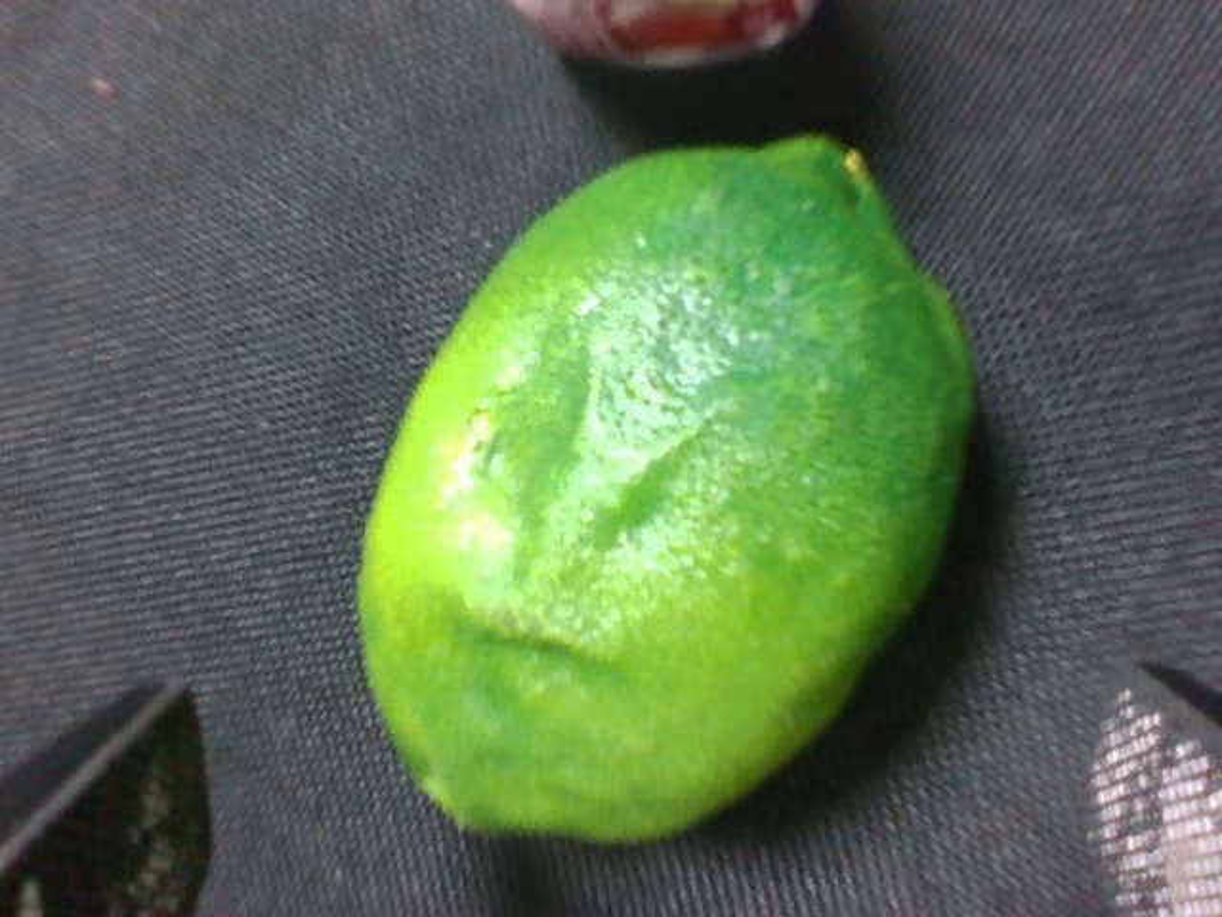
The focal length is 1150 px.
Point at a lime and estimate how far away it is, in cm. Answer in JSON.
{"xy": [669, 488], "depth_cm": 11.4}
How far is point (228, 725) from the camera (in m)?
0.18
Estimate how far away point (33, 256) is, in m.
0.19
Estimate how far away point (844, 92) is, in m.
0.16
